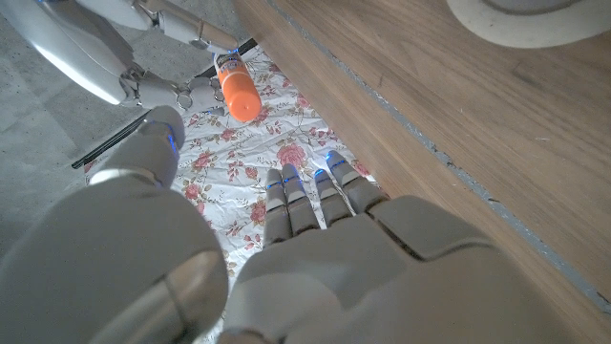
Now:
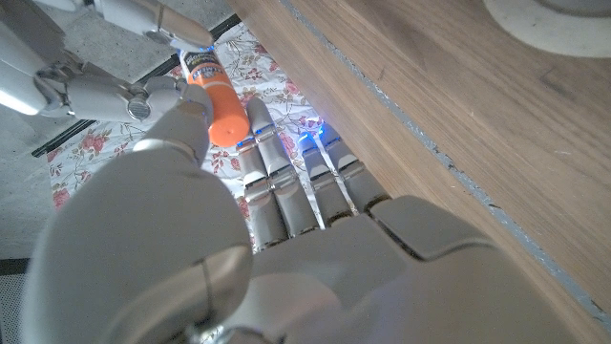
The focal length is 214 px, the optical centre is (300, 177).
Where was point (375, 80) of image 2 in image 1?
[375, 87]
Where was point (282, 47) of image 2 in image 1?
[293, 64]
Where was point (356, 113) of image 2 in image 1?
[361, 120]
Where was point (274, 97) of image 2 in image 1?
[286, 111]
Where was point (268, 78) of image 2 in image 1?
[281, 94]
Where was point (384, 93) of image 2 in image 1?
[384, 98]
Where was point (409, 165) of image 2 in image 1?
[412, 167]
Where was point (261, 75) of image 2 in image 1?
[274, 92]
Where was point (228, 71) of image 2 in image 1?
hidden
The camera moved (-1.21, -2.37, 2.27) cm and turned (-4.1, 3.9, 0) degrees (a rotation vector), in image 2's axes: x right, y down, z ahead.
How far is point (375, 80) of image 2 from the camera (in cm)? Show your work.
In image 1: (375, 87)
Lens distortion: small, but non-square pixels can throw off triangulation
Depth ≈ 29.3 cm
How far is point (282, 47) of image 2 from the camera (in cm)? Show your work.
In image 1: (293, 64)
Lens distortion: small, but non-square pixels can throw off triangulation
Depth ≈ 54.5 cm
